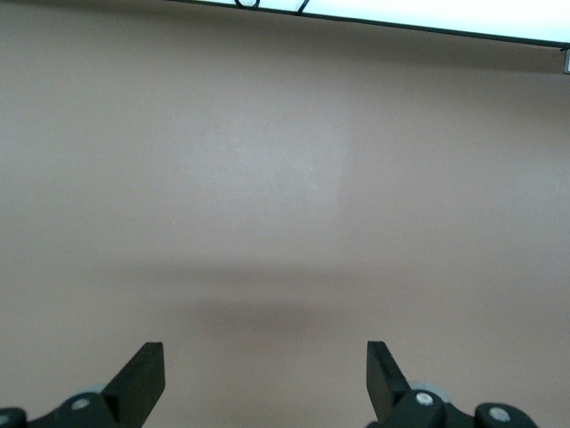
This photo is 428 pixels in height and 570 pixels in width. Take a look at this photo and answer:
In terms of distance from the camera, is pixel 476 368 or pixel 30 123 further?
pixel 476 368

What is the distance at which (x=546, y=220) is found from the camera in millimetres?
616

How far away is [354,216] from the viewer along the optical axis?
0.592m

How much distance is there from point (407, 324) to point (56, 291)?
23.38 inches

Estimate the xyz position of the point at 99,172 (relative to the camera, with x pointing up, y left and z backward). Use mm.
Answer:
(74, 308, -561)

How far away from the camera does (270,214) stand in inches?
22.91

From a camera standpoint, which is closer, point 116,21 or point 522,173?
point 116,21

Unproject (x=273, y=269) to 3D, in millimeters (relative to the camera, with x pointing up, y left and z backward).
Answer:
(-87, 24, -584)

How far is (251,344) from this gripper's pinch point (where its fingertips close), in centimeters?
45.0

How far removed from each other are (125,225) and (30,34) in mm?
338

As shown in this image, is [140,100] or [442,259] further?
[442,259]

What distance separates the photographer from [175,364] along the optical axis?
0.576 meters

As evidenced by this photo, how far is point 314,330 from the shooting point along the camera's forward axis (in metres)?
0.591

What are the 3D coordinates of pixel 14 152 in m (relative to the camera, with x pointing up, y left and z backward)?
(0.105, 0.440, -0.551)

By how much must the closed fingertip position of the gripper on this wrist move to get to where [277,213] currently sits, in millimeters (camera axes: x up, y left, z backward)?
(70, 7, -419)

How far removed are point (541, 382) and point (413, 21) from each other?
67.7 cm

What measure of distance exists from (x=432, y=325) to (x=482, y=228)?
193mm

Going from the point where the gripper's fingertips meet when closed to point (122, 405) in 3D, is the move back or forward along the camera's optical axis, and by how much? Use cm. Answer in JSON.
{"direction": "back", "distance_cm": 5.0}

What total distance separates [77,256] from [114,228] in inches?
2.93

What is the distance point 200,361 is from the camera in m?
0.579

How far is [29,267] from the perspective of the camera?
55.7 cm

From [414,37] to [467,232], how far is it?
1.157 feet

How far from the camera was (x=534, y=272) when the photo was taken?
617 millimetres

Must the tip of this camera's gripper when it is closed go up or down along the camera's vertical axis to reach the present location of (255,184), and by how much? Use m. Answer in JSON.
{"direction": "up", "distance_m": 0.119}

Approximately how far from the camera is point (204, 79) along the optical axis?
569mm
